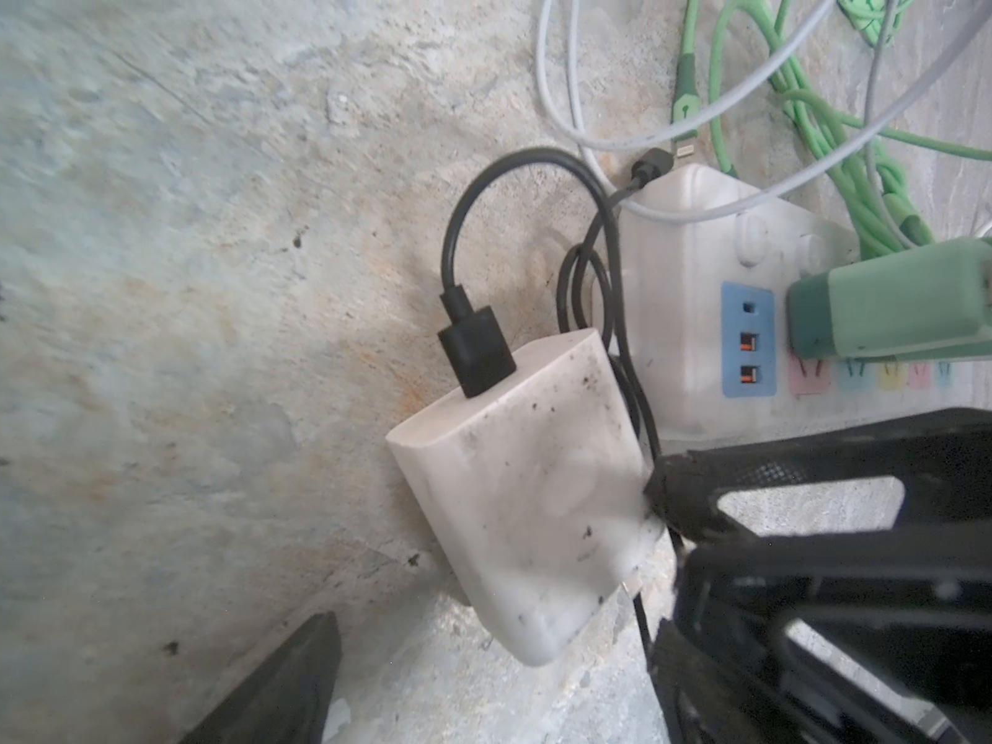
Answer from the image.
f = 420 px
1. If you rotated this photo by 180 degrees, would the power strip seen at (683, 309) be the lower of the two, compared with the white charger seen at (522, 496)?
yes
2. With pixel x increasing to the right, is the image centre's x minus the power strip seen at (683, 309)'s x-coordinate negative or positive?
negative
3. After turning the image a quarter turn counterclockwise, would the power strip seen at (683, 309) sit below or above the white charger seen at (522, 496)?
above
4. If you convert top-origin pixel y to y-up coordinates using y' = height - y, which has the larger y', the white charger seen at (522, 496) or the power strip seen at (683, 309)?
the power strip
